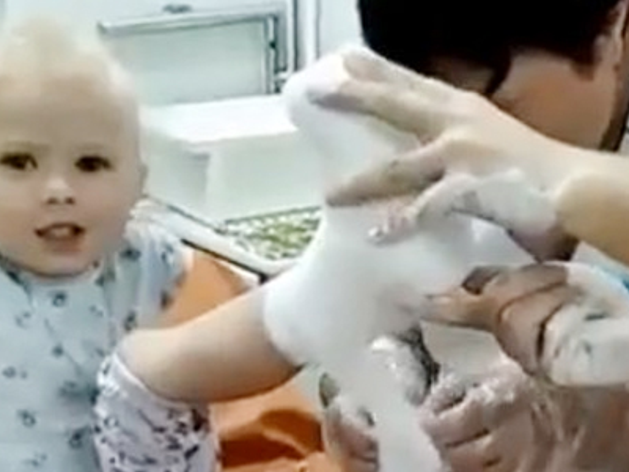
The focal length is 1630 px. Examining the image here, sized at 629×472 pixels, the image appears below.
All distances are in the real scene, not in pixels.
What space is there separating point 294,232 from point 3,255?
2.53ft

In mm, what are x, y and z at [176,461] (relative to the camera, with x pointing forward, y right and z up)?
(1402, -117, -192)

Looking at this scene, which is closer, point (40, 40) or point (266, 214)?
point (40, 40)

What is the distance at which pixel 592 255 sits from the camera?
1.04 m

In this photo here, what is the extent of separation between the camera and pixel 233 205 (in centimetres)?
230

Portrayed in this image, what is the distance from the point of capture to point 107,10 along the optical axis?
260cm

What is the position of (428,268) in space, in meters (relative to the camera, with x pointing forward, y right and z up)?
(1.02, 0.07, -0.02)

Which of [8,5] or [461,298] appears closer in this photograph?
[461,298]

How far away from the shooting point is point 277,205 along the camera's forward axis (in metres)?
2.32

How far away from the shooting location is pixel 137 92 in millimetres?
1524

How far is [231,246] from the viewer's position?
2.10 meters

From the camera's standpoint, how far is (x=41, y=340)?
147 cm

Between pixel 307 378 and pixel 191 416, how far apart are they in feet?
1.36

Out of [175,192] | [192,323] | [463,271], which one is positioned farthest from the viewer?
[175,192]

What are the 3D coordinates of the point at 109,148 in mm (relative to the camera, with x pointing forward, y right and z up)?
(1442, -180, 77)

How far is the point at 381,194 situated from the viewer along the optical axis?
871 mm

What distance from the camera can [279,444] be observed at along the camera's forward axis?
6.04ft

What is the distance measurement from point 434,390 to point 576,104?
237 millimetres

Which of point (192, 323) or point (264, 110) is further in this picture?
point (264, 110)

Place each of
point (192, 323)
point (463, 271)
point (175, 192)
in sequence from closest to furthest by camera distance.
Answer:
1. point (463, 271)
2. point (192, 323)
3. point (175, 192)

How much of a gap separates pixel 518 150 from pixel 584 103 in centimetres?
32

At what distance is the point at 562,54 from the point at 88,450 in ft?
2.12

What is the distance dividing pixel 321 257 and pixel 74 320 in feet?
1.60
